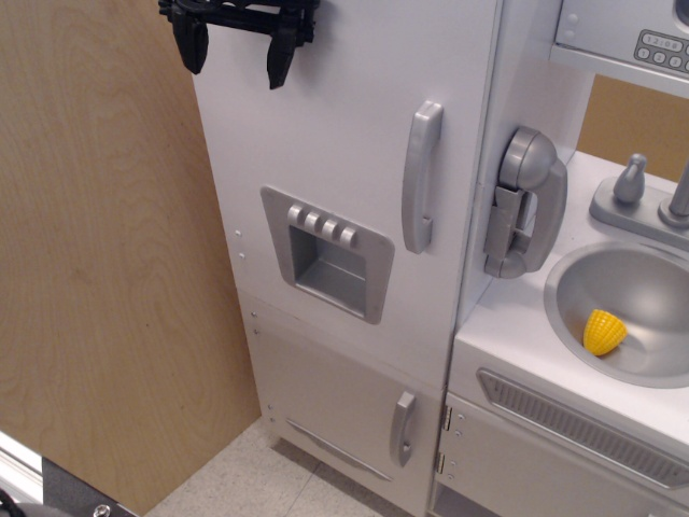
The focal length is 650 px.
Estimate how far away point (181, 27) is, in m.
0.426
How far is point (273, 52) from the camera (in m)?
0.430
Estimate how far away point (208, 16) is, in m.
0.427
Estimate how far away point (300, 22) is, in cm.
42.9
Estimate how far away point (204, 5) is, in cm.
42.6
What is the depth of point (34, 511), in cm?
25.8
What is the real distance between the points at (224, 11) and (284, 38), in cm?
4.4
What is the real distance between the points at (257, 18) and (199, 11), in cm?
3.8
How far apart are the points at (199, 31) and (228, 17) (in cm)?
2.9
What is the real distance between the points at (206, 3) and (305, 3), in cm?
6.8
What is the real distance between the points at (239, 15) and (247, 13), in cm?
0.6
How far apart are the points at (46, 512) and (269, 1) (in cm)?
30.8
